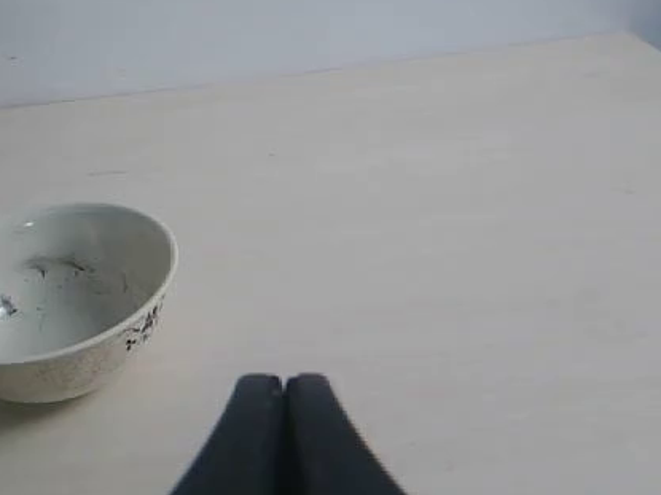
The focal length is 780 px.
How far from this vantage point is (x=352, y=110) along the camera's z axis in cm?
62.3

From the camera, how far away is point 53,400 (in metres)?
0.343

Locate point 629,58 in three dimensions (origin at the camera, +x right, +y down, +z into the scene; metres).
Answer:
(0.254, -0.162, 0.686)

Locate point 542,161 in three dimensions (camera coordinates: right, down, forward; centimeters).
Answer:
(14.3, -5.9, 54.5)

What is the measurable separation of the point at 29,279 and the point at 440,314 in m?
0.220

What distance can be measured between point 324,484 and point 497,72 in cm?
62.6

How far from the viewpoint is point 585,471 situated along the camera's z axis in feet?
1.094

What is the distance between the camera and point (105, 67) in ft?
2.116

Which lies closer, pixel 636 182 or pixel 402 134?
pixel 636 182

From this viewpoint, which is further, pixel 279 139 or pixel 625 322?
pixel 279 139

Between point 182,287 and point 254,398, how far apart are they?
1.123ft

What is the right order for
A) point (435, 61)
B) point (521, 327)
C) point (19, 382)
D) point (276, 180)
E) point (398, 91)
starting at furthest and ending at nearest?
point (435, 61) → point (398, 91) → point (276, 180) → point (521, 327) → point (19, 382)

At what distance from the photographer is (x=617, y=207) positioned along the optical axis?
1.626 feet

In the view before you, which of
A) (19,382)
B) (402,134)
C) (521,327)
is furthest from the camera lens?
(402,134)

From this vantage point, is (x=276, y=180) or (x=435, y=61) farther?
(x=435, y=61)

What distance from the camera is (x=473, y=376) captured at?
0.379 meters

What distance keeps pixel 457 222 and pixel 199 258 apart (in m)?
0.159

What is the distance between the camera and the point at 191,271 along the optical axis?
45.2 centimetres

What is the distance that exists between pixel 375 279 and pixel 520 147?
0.185 m

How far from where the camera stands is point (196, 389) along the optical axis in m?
0.374

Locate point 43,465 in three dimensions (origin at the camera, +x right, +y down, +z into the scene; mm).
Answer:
(-124, 95, 339)

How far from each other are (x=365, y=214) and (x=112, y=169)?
19.2 centimetres

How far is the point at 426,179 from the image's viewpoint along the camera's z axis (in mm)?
531
